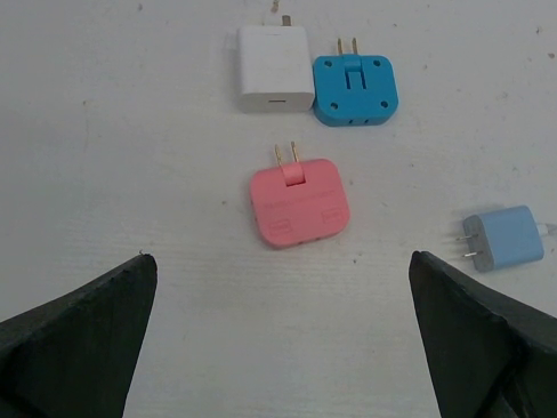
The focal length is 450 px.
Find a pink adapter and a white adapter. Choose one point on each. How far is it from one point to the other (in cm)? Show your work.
Pink adapter: pixel (297, 197), depth: about 30.8 cm
White adapter: pixel (276, 80), depth: about 31.4 cm
Gap in the image plane: about 8.3 cm
Depth gap = 31.4 - 30.8 = 0.6 cm
Total distance = sqrt(gap in the image plane^2 + depth gap^2) = sqrt(8.3^2 + 0.6^2) = 8.3 cm
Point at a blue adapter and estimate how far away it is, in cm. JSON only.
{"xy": [355, 86], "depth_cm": 34.2}
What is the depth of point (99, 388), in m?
0.106
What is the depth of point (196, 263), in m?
0.300
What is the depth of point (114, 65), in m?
0.330
